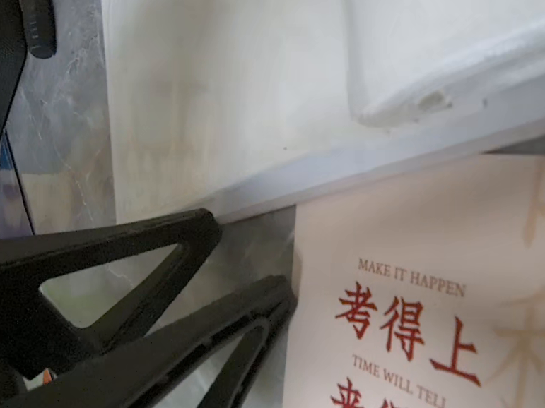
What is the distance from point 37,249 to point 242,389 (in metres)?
0.077

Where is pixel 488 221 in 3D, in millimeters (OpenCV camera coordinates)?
(50, 4, 103)

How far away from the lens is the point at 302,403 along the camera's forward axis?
0.153 m

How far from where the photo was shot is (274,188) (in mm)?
163

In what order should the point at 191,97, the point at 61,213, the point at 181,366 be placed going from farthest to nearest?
1. the point at 61,213
2. the point at 191,97
3. the point at 181,366

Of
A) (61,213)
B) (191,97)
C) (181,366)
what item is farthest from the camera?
(61,213)

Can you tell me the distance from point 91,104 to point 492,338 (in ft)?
0.906

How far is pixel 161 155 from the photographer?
223 millimetres

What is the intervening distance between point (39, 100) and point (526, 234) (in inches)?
15.53

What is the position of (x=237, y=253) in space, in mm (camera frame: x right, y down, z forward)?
(-11, 18, 184)

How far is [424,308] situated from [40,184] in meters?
0.365

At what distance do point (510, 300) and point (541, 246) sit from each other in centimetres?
1.3

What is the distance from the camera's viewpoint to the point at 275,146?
0.515 feet

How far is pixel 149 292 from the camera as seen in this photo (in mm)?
185

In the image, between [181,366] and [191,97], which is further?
[191,97]

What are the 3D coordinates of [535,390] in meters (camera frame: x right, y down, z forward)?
(0.057, 0.037, 0.092)

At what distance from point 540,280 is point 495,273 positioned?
0.033 ft

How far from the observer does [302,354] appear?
6.06 inches

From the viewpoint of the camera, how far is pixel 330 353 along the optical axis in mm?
143

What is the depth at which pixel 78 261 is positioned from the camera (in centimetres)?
16.9

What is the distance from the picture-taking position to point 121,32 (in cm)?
26.1
